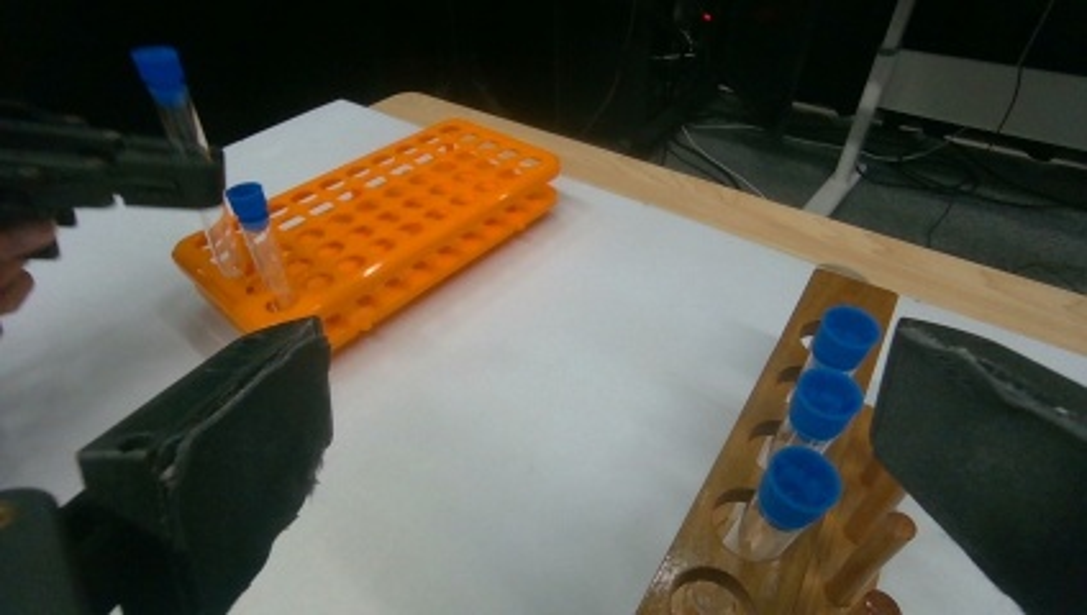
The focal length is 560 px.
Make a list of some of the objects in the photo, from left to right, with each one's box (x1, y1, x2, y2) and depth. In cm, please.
1. orange test tube rack: [172, 118, 559, 351], 35.0 cm
2. wooden test tube rack: [638, 269, 915, 615], 22.2 cm

